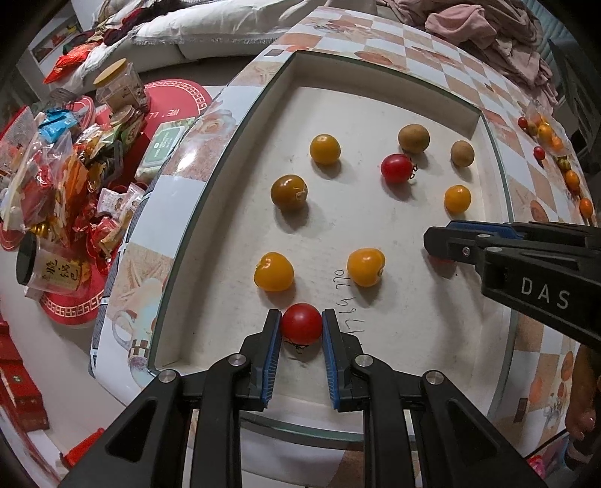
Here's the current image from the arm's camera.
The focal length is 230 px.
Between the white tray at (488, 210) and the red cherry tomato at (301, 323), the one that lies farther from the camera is the white tray.
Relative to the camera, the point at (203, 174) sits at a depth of 16 centimeters.
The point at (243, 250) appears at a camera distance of 14 centimeters.
